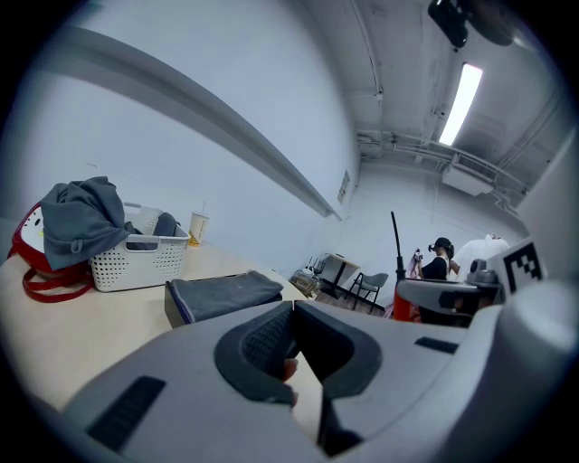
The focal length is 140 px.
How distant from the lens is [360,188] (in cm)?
286.5

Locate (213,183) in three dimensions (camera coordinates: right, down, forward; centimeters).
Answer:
(-48.0, -31.0, 75.8)

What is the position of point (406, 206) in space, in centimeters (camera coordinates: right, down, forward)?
(244.3, -55.1, 234.6)

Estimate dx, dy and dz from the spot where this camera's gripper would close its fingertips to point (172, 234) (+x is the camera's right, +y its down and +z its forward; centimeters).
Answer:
(-37.1, -4.7, 23.0)

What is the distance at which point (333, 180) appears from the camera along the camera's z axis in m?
1.82

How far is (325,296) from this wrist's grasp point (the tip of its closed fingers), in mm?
2518

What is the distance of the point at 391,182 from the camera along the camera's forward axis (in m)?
2.53

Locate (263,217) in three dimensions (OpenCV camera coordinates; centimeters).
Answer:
(-24.8, -13.8, 122.1)

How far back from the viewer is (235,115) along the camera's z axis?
0.58 m

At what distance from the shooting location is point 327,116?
1218 millimetres

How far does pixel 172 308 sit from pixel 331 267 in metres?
2.90

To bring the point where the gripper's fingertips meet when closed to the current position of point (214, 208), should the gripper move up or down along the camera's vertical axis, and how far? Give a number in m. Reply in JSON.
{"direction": "up", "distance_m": 0.213}

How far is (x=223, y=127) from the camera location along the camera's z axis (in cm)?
65.2

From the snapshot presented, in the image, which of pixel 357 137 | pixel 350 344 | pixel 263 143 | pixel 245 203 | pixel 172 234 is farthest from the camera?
pixel 357 137

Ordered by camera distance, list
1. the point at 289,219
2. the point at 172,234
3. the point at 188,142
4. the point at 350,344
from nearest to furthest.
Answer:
the point at 350,344 < the point at 172,234 < the point at 188,142 < the point at 289,219

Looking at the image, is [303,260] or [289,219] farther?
[303,260]

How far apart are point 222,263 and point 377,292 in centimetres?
283.0

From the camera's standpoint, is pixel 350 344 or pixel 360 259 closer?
pixel 350 344

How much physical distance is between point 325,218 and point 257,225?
1511 mm

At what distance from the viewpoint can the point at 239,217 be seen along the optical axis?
3.303ft

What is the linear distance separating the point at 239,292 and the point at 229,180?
0.79 meters

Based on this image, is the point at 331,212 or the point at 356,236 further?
the point at 356,236

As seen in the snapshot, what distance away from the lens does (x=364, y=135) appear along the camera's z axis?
210.1 cm

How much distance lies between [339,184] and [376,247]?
5.108 ft

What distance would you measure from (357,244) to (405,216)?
1.20m

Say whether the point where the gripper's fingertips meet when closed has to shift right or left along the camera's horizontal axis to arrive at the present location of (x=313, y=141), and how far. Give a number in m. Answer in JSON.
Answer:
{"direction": "right", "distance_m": 0.211}

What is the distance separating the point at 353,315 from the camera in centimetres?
7.5
